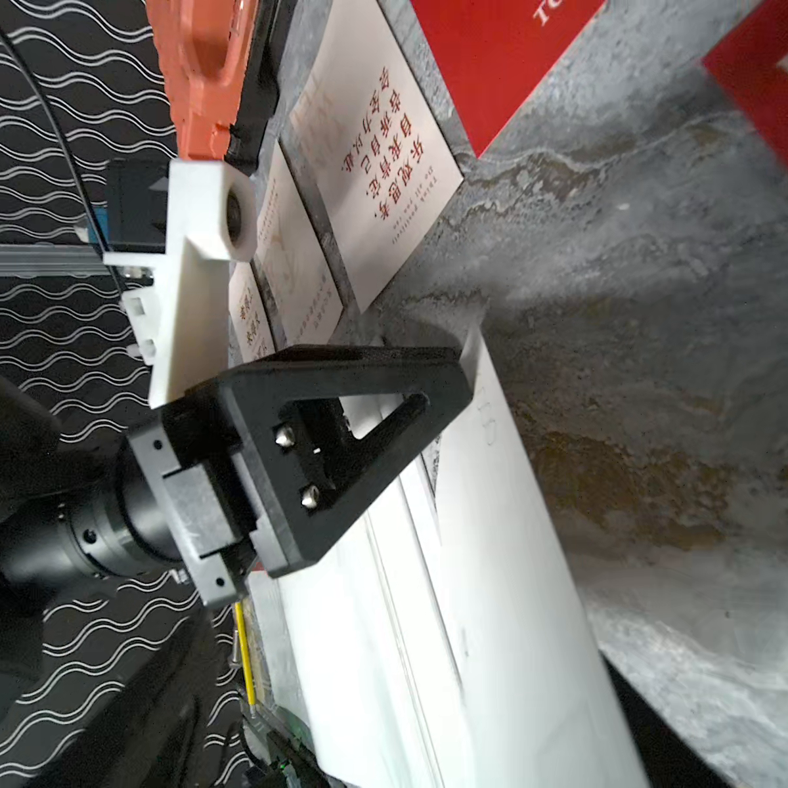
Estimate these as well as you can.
Operator: You're trying to reach the pale card seen at (x=247, y=310). Move left or right?
(A) left
(B) right
Robot: A
Operator: How should the TCP move vertically in its camera image, up or down, to point straight at the white page seen at (x=369, y=135)?
(A) up
(B) down
Robot: A
Operator: How far in the gripper's pointing direction does the pale card seen at (x=247, y=310) lie beyond the fingertips?
(A) 0.09 meters
(B) 0.36 meters
(C) 0.18 meters
Robot: B
Operator: How much approach distance remains between the fingertips and the white page seen at (x=369, y=135)?
(A) 0.02 meters
(B) 0.05 meters
(C) 0.10 meters
(D) 0.19 meters
Robot: D
